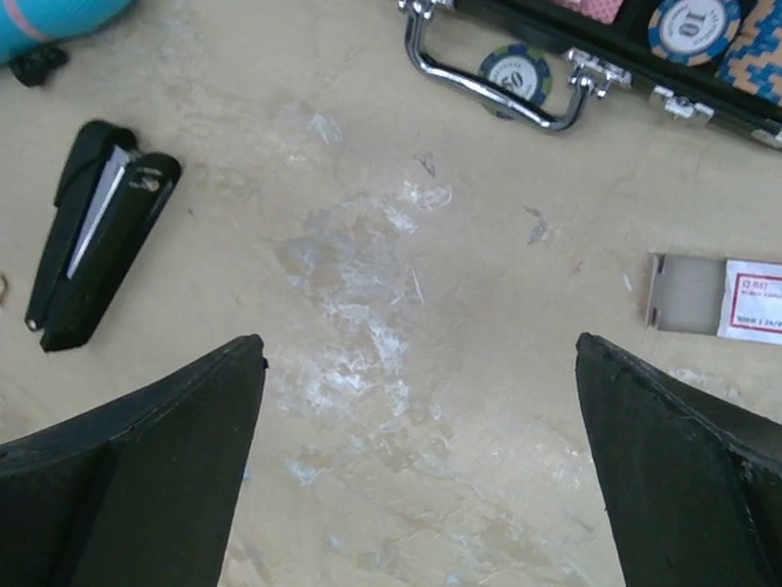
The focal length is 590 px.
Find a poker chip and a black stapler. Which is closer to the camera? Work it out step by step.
Poker chip: pixel (695, 19), depth ≈ 27.2 cm
Black stapler: pixel (116, 185), depth ≈ 35.8 cm
Compare the depths: 27.2 < 35.8
Answer: poker chip
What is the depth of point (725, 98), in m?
0.256
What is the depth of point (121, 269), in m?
0.388
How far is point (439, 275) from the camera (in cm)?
33.7
